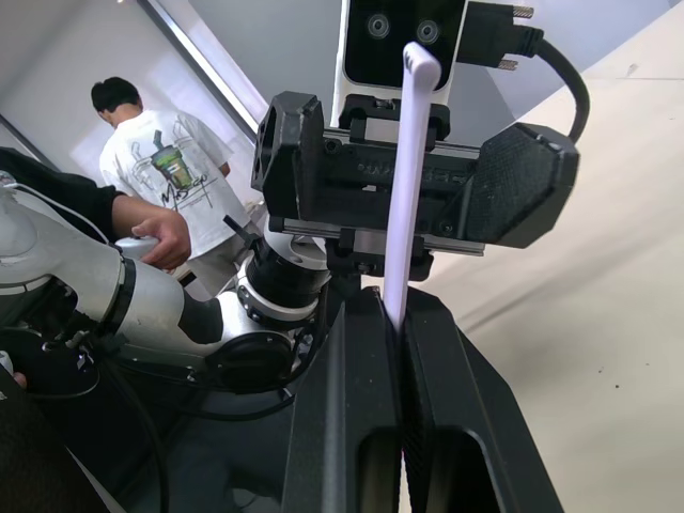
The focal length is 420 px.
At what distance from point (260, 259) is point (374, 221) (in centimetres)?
19.3

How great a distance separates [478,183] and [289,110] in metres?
0.056

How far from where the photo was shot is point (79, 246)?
0.881 ft

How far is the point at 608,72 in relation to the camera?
21.92 inches

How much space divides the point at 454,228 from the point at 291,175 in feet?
0.189

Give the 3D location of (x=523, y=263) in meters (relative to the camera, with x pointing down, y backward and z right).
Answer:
(0.007, -0.350, 0.150)

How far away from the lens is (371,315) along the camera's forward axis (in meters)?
0.074

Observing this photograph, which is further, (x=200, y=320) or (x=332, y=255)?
(x=200, y=320)

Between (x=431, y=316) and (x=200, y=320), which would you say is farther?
(x=200, y=320)

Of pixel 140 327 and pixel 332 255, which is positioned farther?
pixel 140 327

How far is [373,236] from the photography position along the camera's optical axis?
141 mm

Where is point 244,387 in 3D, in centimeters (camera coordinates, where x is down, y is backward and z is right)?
(11.0, -35.0, -8.3)

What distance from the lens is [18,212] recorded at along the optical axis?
24.0 cm

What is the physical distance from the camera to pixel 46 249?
0.813ft

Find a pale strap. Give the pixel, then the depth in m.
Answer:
[403,204], 0.073 m

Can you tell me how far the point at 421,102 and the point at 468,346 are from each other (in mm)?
43

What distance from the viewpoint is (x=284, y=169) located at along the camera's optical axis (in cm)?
10.1

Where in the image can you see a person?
(160, 172)

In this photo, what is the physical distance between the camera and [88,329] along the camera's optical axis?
0.906ft
